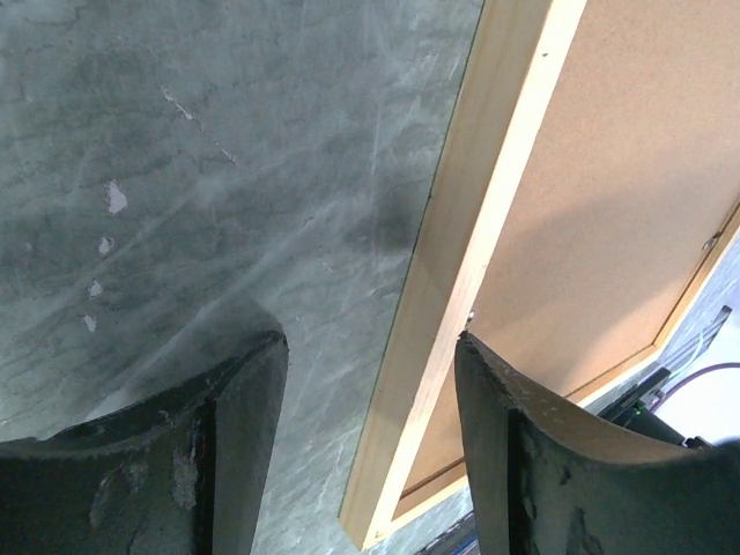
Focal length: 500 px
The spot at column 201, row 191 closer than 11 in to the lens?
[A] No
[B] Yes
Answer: B
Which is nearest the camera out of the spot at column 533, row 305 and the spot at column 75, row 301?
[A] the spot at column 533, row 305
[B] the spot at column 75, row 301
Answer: B
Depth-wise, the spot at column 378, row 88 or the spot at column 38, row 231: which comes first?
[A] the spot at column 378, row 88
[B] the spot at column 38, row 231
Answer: B
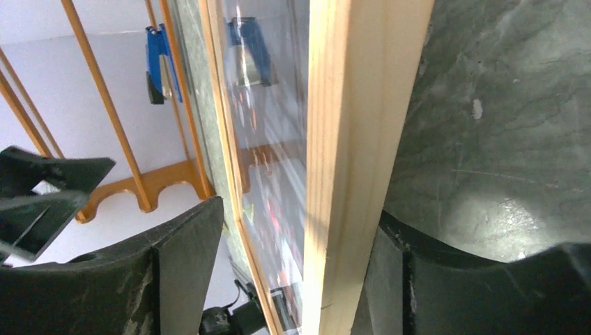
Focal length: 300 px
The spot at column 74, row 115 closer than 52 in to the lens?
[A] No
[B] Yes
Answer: B
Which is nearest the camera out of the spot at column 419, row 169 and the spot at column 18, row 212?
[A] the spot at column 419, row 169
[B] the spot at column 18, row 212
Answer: A
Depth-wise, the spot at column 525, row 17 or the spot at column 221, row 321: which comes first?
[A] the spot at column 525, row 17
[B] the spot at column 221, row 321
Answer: A
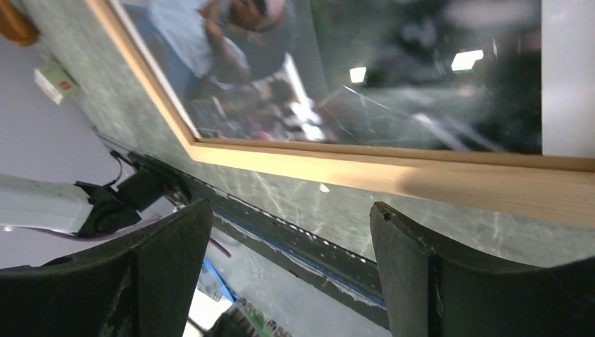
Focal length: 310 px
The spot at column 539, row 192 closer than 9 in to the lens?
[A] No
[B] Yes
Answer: B
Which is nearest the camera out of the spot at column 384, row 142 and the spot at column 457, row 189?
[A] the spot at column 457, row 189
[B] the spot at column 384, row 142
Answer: A
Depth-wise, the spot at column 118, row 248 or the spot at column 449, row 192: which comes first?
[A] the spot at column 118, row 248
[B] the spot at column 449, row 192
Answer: A
